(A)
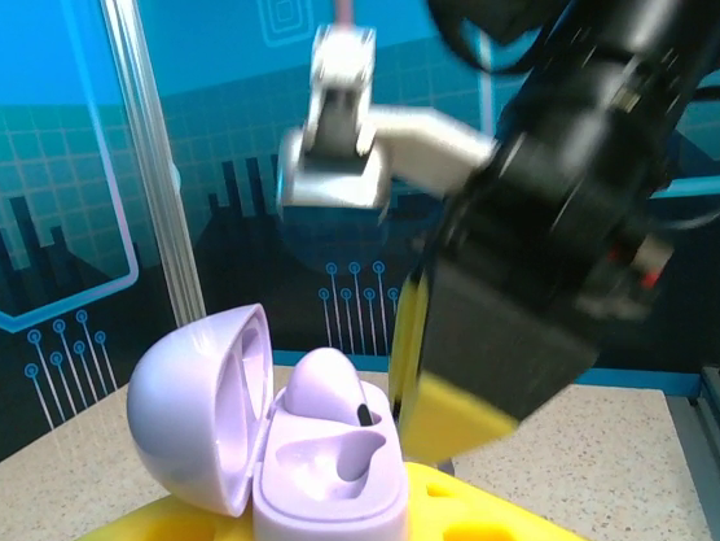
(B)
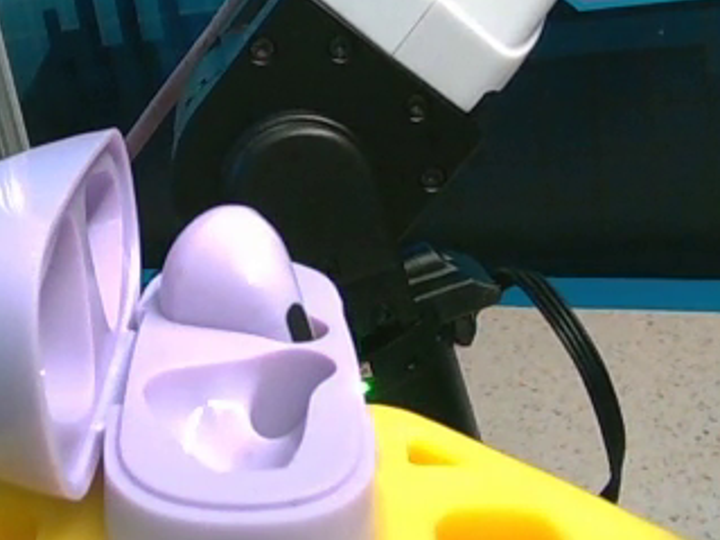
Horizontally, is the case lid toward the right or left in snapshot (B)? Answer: left
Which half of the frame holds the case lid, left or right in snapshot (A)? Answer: left
